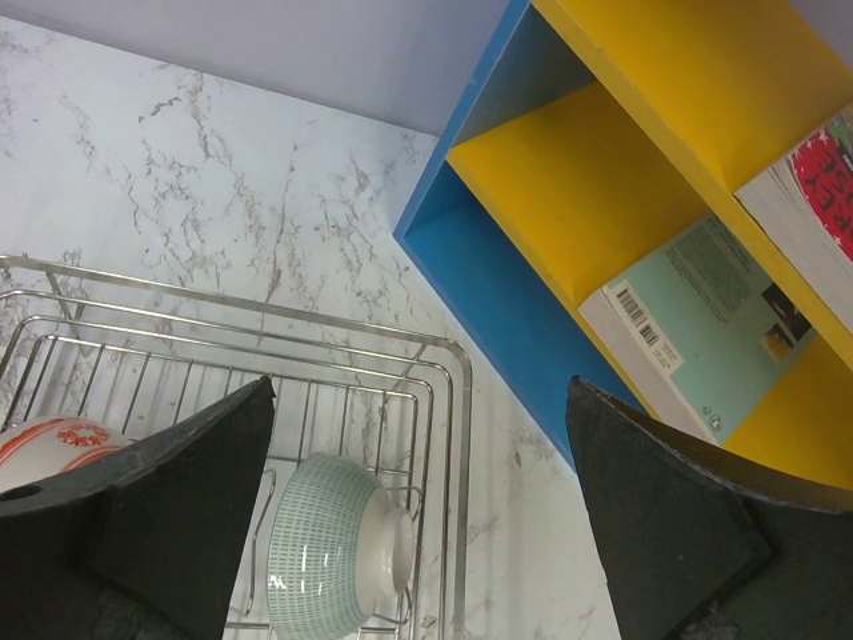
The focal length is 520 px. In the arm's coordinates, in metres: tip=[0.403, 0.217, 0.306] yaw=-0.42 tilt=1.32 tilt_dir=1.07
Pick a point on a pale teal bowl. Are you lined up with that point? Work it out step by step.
Pale teal bowl: pixel (327, 548)
Going straight down, the gripper lands at: (333, 480)
Error right in the image: about -0.002 m
Error up in the image: about -0.036 m
Image right, in the arm's axes = (cos(yaw), sin(yaw)) = (cos(-0.42), sin(-0.42)) = (0.913, -0.408)
Image up, in the arm's axes = (-sin(yaw), cos(yaw)) = (0.408, 0.913)
Move = error right * image right + error up * image up = -0.002 * (0.913, -0.408) + (-0.036) * (0.408, 0.913) = (-0.017, -0.032) m
New position = tip + move = (0.403, 0.217) + (-0.017, -0.032) = (0.386, 0.185) m
Length of the move = sqrt((-0.017)^2 + (-0.032)^2) = 0.036 m
Lined up (within 0.02 m)? 0.036 >= 0.02, so no
